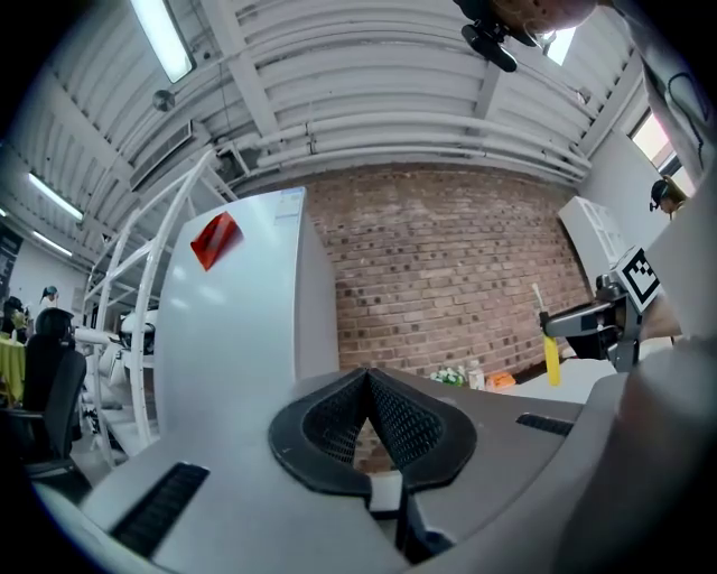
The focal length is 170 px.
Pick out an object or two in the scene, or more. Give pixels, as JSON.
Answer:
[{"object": "yellow screwdriver", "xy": [550, 357]}]

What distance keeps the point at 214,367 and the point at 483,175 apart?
6.884ft

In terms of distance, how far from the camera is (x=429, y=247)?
39.91 inches

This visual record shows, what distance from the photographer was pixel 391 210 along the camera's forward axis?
112.6 cm

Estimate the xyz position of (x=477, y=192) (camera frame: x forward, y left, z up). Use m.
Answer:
(1.146, -0.951, 0.768)

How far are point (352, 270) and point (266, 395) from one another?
2.628 ft

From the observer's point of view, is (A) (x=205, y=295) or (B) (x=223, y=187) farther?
(B) (x=223, y=187)

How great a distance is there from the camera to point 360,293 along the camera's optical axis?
954 millimetres

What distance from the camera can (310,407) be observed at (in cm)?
6.0

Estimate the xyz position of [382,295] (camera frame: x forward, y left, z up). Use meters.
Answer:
(0.941, -0.110, -0.060)

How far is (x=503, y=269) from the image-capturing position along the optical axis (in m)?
0.93

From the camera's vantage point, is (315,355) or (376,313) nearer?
(315,355)

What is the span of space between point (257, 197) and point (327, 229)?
701 millimetres

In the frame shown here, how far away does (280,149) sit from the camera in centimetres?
114.9

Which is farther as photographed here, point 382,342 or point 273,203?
point 382,342

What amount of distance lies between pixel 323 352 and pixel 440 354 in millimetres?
636

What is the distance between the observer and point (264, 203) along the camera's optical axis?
16.41 inches

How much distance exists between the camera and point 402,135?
3.424ft
